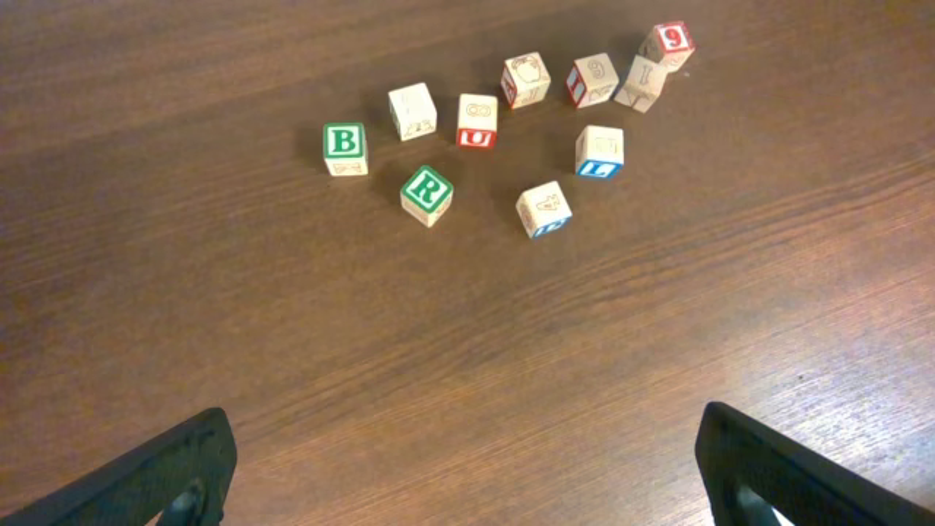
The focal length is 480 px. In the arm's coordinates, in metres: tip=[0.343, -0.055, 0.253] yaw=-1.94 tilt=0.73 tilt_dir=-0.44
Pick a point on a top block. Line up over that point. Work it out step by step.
Top block: pixel (666, 48)
Spot straight below the gripper: (440, 404)
Offset right in the picture: about 0.186 m
Offset up in the picture: about 0.297 m
Picture right, in the arm's axes = (cos(yaw), sin(yaw)) = (cos(-1.94), sin(-1.94)) = (-0.361, -0.933)
Picture up, in the arm's axes = (-sin(yaw), cos(yaw)) = (0.933, -0.361)
Move = offset right * picture right + offset up * picture up = 0.186 * (-0.361, -0.933) + 0.297 * (0.933, -0.361) = (0.210, -0.281) m
Goal = tip + move = (0.343, -0.055) + (0.210, -0.281) = (0.553, -0.336) m
Length of the move = sqrt(0.210^2 + (-0.281)^2) = 0.351 m
Lined up already (within 0.02 m)? 0.351 >= 0.02, so no
